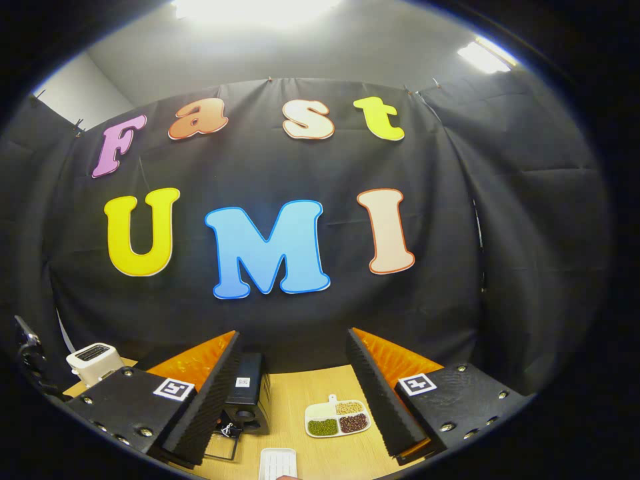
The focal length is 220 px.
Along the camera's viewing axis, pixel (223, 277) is 56.5cm out.
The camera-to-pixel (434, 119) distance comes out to 66.7cm.
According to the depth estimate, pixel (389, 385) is 7.0cm from the camera.
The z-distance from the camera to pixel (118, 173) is 46.0cm.
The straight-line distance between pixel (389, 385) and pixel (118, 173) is 90.2cm.
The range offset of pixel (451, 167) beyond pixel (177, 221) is 10.8cm.
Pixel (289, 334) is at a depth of 59.1cm.
